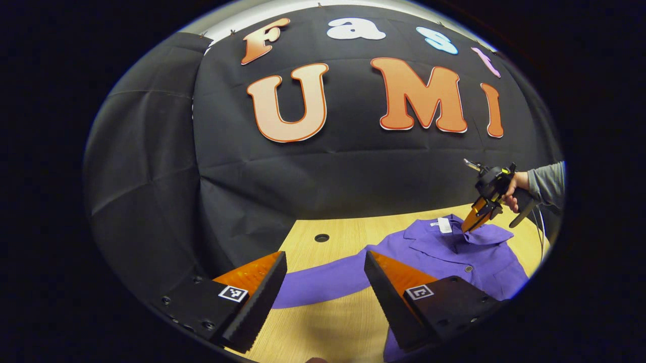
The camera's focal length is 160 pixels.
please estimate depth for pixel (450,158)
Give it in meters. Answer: 0.502 m
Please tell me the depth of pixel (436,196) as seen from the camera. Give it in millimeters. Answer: 606 mm
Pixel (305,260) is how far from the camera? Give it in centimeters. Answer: 47.9 cm
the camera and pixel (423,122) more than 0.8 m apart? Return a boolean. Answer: false
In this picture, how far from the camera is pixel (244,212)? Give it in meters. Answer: 0.716 m
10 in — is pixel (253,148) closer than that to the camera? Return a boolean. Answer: false
